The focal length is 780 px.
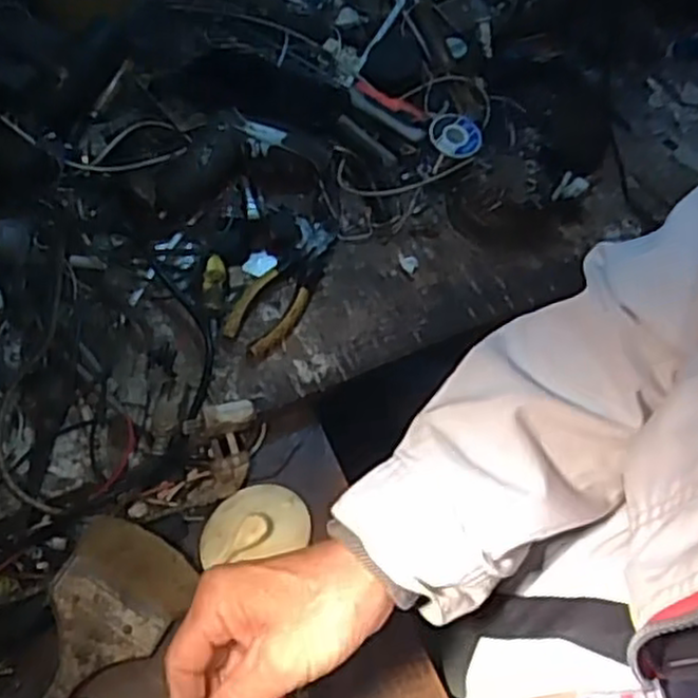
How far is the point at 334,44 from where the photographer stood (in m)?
0.890

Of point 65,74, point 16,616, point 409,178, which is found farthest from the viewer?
point 409,178

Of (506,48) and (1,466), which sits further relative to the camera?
(506,48)

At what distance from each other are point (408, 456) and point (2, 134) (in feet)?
1.730

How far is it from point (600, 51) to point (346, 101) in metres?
0.336

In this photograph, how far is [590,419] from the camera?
427 mm

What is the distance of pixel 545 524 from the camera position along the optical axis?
428 millimetres

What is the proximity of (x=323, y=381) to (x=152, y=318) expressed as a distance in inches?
6.60

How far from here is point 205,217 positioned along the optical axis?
77.5 centimetres

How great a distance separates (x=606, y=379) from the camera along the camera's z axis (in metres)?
0.429

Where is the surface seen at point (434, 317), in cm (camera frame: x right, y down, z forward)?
(7.9, -3.0, 74.3)

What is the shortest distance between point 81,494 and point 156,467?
6.3 centimetres

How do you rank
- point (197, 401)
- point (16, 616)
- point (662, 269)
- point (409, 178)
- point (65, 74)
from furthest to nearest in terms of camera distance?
1. point (409, 178)
2. point (65, 74)
3. point (197, 401)
4. point (16, 616)
5. point (662, 269)

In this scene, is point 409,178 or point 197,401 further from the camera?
point 409,178

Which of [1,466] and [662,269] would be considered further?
[1,466]

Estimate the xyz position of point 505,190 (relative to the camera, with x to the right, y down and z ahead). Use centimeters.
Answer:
(14.7, -15.1, 74.8)

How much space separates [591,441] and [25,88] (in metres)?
0.635

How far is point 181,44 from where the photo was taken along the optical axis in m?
0.901

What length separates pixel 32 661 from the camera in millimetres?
581

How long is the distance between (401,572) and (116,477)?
312mm

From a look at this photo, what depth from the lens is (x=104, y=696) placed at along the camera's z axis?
0.574 metres

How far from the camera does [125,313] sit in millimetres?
704

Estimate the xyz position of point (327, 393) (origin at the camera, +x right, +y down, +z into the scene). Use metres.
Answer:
(-0.019, 0.039, 0.703)
